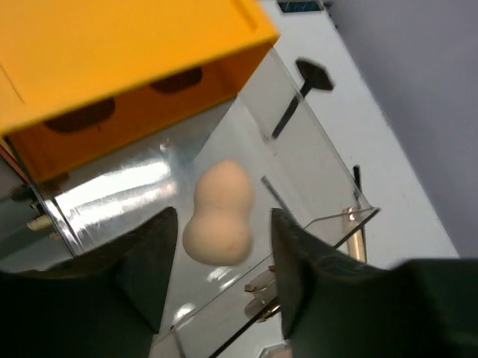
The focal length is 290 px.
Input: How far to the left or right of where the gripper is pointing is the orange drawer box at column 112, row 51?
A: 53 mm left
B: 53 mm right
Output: A: 53 mm left
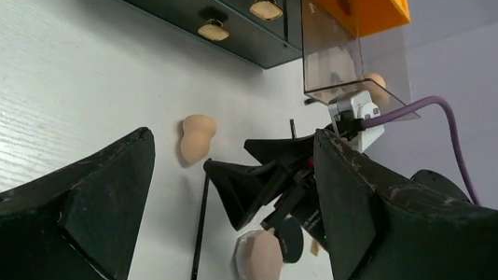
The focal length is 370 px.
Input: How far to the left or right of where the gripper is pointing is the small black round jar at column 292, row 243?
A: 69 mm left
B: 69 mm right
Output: B: 69 mm right
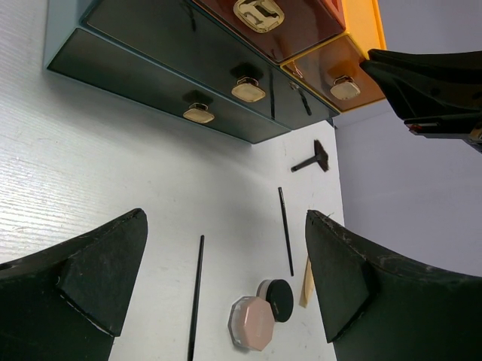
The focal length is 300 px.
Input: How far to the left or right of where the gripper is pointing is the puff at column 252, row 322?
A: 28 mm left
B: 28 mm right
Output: B: 28 mm right
